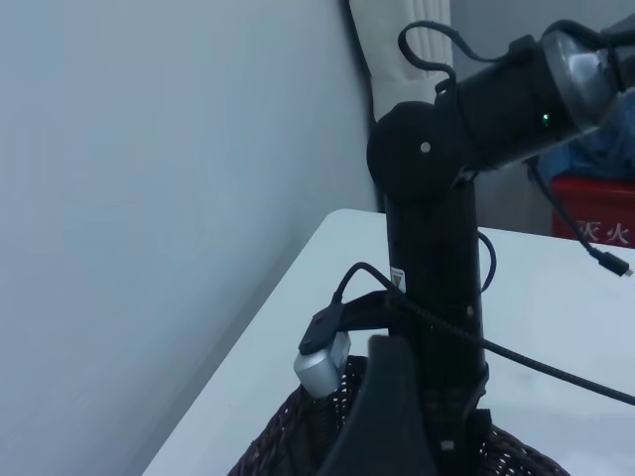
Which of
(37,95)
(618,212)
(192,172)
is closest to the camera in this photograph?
(37,95)

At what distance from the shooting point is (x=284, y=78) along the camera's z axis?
2.954 feet

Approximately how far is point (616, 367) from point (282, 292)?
428mm

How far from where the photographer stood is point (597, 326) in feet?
2.273

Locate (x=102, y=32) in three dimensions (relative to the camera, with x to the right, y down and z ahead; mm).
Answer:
(-211, -203, 585)

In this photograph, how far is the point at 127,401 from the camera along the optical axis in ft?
2.325

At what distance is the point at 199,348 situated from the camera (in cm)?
82.2

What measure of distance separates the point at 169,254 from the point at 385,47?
550mm

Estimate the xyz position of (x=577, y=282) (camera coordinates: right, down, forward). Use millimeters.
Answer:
(309, 45, 747)

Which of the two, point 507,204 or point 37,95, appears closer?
point 37,95

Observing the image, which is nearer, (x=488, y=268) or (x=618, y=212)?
(x=488, y=268)

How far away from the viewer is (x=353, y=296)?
0.814 m

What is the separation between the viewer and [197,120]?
0.736 m

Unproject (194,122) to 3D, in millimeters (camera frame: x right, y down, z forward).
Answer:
(-155, -148, 731)

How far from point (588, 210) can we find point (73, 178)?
3.217 ft

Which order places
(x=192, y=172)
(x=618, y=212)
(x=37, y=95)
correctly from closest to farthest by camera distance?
1. (x=37, y=95)
2. (x=192, y=172)
3. (x=618, y=212)

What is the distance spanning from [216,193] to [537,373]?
44.5 centimetres

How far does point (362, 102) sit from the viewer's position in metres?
1.179

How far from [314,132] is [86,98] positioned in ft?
1.594

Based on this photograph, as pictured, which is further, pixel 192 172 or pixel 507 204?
pixel 507 204

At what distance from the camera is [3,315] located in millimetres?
539

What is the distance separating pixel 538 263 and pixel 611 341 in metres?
0.144

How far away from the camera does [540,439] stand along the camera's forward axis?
609 millimetres
